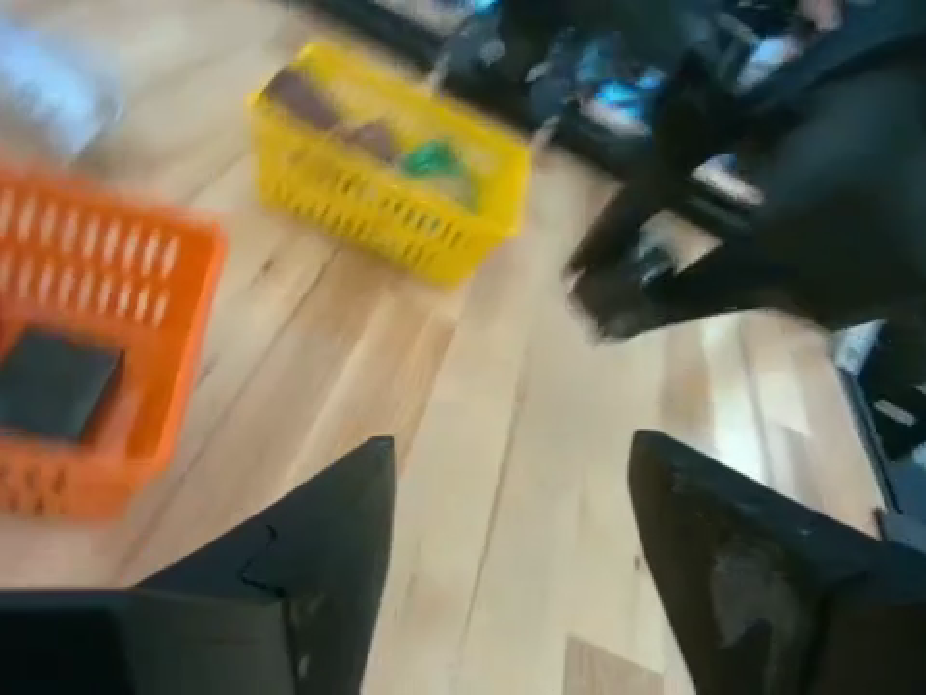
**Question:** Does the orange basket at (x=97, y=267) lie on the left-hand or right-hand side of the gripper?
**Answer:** Left

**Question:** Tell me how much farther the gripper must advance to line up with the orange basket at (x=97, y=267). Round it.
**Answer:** 0.14 m

